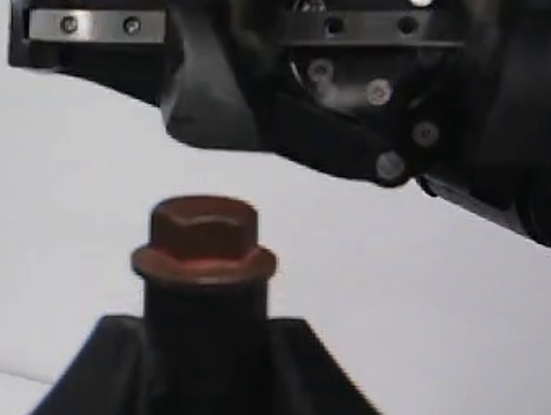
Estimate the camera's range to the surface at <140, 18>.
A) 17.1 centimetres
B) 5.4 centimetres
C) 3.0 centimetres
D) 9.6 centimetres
A) 17.1 centimetres
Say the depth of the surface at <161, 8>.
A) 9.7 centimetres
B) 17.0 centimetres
B) 17.0 centimetres
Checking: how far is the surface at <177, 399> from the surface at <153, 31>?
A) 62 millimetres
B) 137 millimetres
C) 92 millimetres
C) 92 millimetres
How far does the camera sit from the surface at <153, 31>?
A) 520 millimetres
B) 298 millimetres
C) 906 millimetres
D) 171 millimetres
D) 171 millimetres
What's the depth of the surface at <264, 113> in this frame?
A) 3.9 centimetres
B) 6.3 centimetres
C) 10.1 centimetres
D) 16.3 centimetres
D) 16.3 centimetres
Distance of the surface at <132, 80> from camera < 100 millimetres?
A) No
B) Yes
A) No
